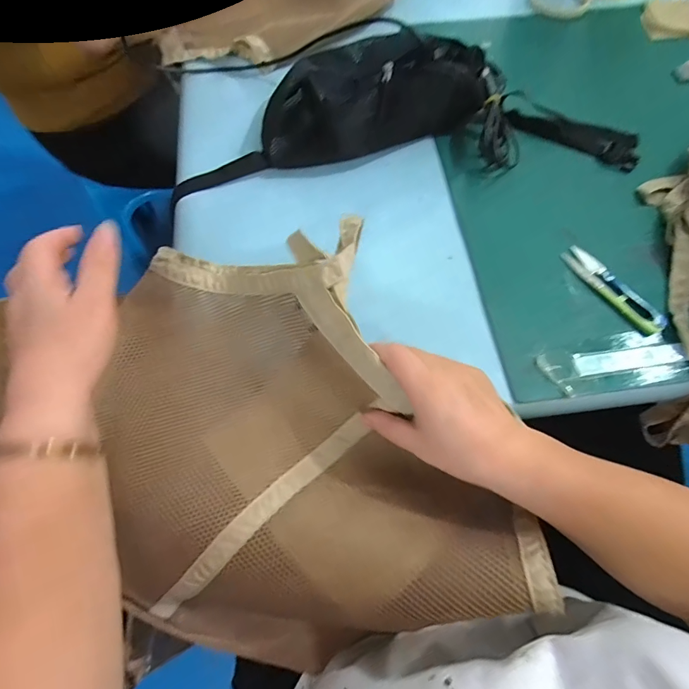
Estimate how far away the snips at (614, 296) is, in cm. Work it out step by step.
Opposite edges: (566, 251), (661, 333)
Actual size ≈ 13.5 cm
Apparent size = sqrt((661 - 566)^2 + (333 - 251)^2) = 125 px
Focal length ≈ 380 px
Depth = focal length * actual size / apparent size = 380 * 13.5 / 125 = 41.0 cm
